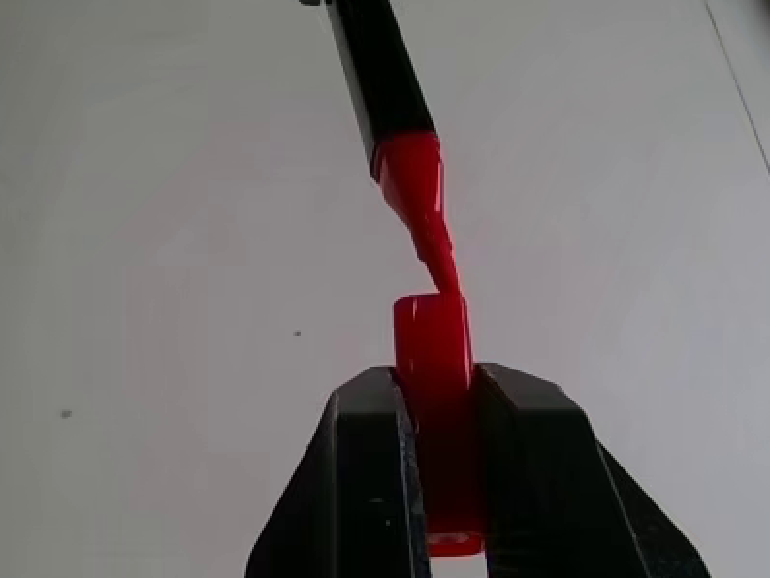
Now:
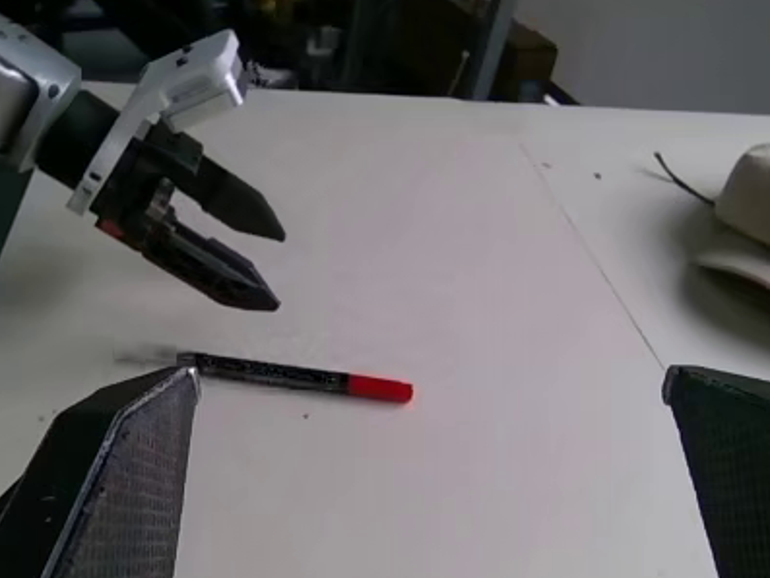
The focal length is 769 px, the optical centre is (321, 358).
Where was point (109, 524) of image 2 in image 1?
on the gripper
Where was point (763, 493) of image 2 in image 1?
on the gripper
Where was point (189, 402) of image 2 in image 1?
on the gripper
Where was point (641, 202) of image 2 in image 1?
out of view
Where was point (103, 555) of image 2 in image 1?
on the gripper
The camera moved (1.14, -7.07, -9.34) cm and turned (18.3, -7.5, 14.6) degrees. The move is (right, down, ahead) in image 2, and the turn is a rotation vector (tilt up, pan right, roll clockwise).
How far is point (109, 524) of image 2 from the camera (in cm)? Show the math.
Match in image 1: it moves with the camera, so can't triangulate
Depth ≈ 7.0 cm
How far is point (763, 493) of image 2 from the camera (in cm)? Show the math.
Match in image 1: it moves with the camera, so can't triangulate
Depth ≈ 8.0 cm
